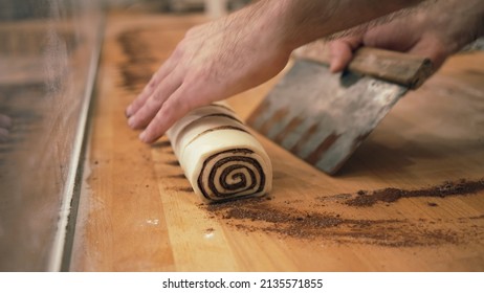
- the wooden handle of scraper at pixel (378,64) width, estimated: 0.026m
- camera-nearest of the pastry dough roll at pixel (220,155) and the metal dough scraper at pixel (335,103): the pastry dough roll
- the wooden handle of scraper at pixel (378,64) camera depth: 0.708m
